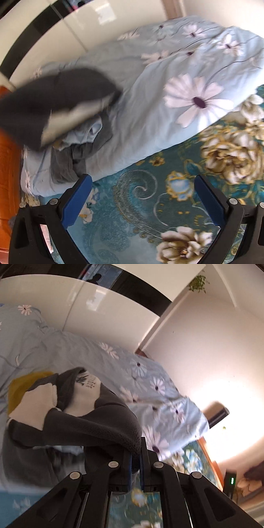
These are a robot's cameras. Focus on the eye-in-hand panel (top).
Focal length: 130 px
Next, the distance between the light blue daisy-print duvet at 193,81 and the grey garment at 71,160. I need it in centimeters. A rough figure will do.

Straight line: 49cm.

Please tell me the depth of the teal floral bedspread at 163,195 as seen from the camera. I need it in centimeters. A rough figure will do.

30cm or so.

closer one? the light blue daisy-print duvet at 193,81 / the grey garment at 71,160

That's the light blue daisy-print duvet.

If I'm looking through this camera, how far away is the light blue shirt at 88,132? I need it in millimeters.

Approximately 403mm.

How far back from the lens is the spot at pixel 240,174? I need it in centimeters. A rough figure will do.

The spot at pixel 240,174 sits about 22cm away.

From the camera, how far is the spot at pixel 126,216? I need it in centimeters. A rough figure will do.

About 30cm.

